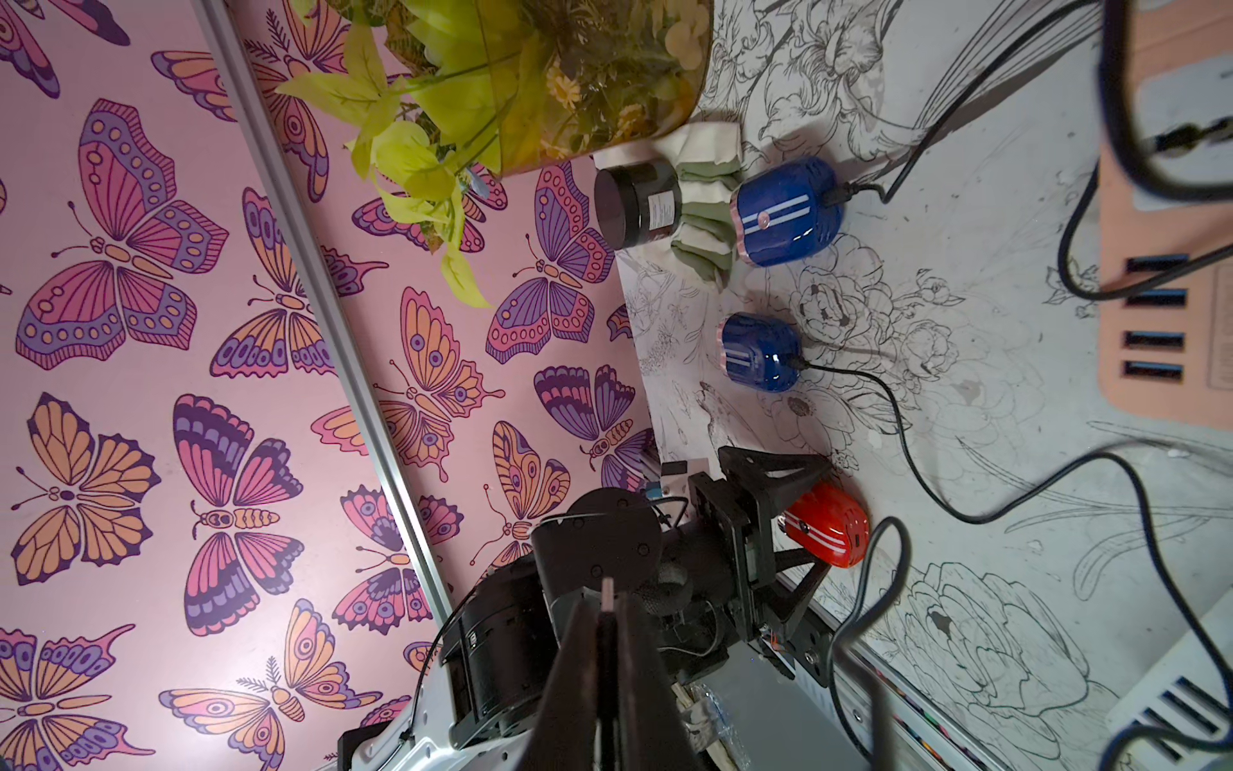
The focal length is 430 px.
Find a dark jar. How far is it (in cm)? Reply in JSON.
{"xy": [636, 191], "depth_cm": 38.0}
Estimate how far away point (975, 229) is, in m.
0.196
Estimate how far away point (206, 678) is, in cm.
62.9
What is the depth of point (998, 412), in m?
0.209
